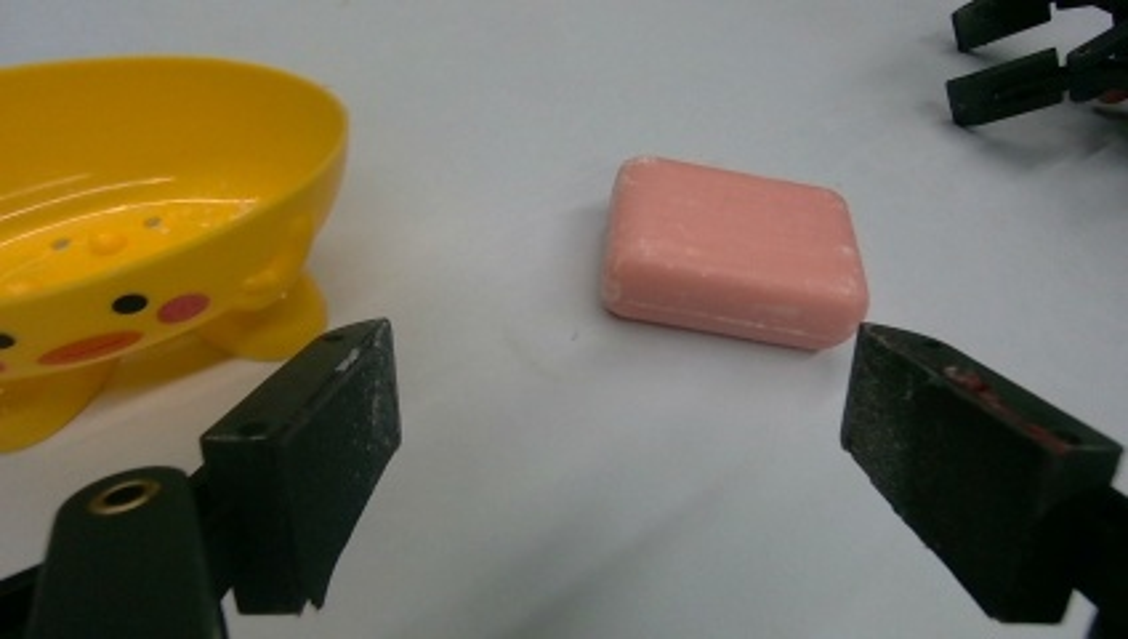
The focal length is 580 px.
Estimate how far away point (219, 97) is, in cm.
14.9
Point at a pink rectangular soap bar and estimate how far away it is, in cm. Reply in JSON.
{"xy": [730, 254], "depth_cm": 16.7}
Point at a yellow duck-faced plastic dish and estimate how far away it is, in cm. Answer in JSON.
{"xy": [126, 216], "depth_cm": 15.0}
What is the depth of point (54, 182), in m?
0.144
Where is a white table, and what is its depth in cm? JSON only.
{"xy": [533, 509], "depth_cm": 14.6}
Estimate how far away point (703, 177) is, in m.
0.186
